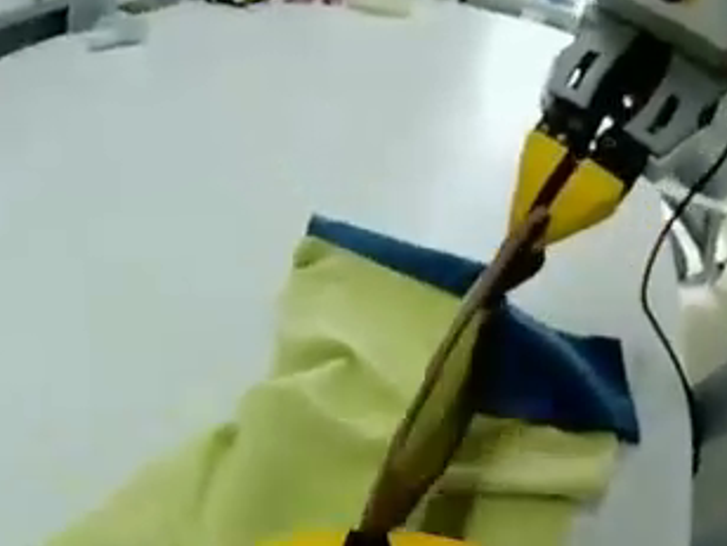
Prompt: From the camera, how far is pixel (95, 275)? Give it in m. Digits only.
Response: 0.327

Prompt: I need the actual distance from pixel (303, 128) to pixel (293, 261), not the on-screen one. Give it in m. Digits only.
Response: 0.249

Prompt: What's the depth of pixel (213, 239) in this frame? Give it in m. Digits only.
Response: 0.377

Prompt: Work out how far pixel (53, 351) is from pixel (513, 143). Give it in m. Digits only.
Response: 0.560

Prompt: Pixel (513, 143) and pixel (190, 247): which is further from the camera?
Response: pixel (513, 143)

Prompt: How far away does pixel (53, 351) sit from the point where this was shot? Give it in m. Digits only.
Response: 0.270

